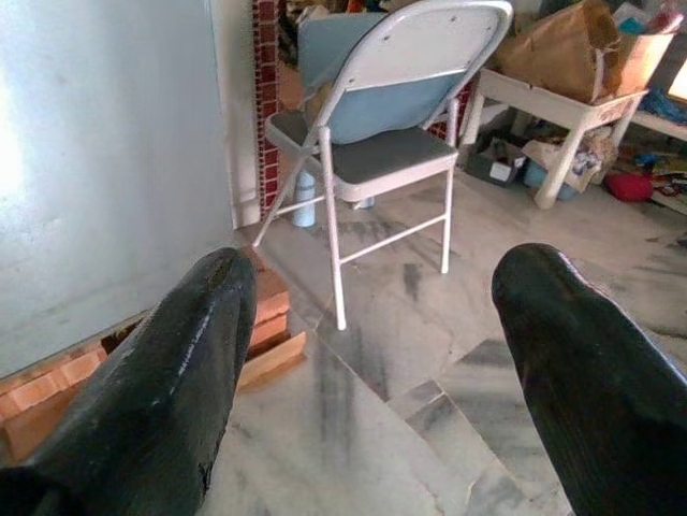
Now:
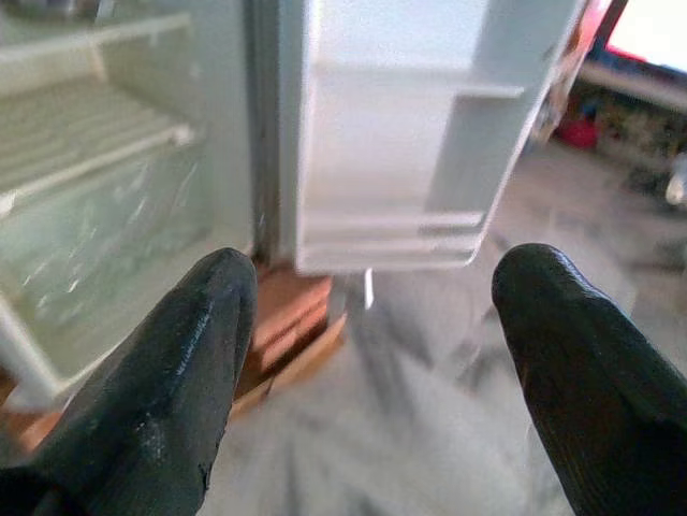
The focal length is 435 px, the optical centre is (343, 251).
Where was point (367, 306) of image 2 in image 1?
[340, 329]
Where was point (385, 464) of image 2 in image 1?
[306, 488]
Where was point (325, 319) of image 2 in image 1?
[285, 335]
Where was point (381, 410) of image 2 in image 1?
[319, 433]
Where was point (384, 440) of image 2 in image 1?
[313, 463]
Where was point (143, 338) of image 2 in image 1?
on the gripper
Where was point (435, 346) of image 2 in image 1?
[396, 380]
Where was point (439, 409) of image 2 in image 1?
[380, 443]
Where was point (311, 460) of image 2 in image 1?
[234, 468]
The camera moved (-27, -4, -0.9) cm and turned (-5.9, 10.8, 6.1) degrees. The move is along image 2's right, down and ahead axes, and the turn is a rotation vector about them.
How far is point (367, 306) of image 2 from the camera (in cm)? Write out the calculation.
Same point in image 1: (340, 329)
Lens distortion: small
Corrected for the turn = (340, 329) rotated by (5.9, -10.8, -6.1) degrees = (264, 289)
Parallax in x = 264 - 367 = -103 px
Pixels from centre = 264 - 343 = -79 px
Depth = (focal length · move right - pixels from centre · move ahead) / parallax = (435 · (-27) - (-79) · (-0.9)) / (-103) = (-11745 - 71.1) / (-103) = -11816.1 / (-103) = 114.7 cm
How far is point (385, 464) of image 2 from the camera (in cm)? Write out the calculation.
Same point in image 1: (306, 488)
Lens distortion: small
Corrected for the turn = (306, 488) rotated by (5.9, -10.8, -6.1) degrees = (248, 445)
Parallax in x = 248 - 385 = -137 px
Pixels from centre = 248 - 343 = -95 px
Depth = (focal length · move right - pixels from centre · move ahead) / parallax = (435 · (-27) - (-95) · (-0.9)) / (-137) = (-11745 - 85.5) / (-137) = -11830.5 / (-137) = 86.4 cm
